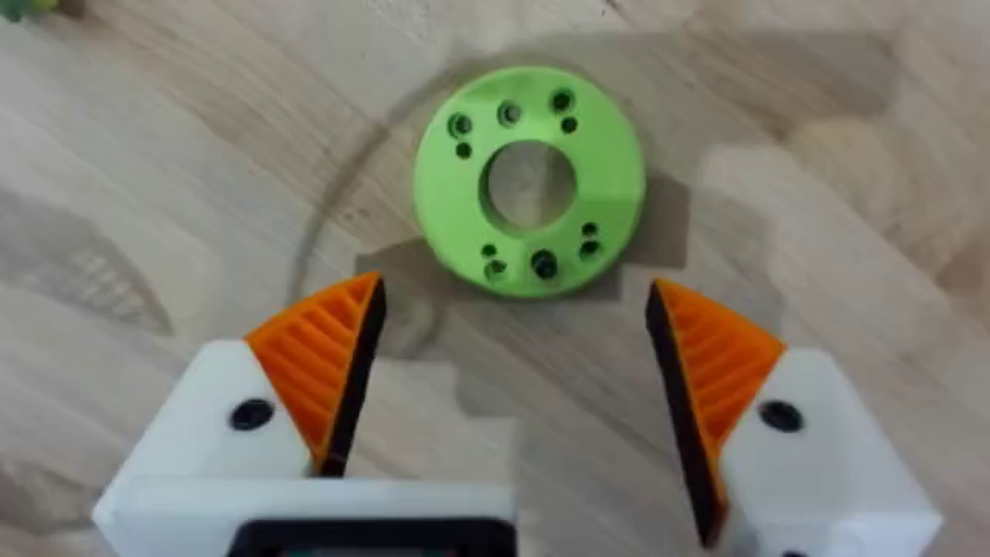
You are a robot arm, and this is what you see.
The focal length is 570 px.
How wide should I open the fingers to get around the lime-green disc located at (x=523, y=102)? roughly 0.086 metres
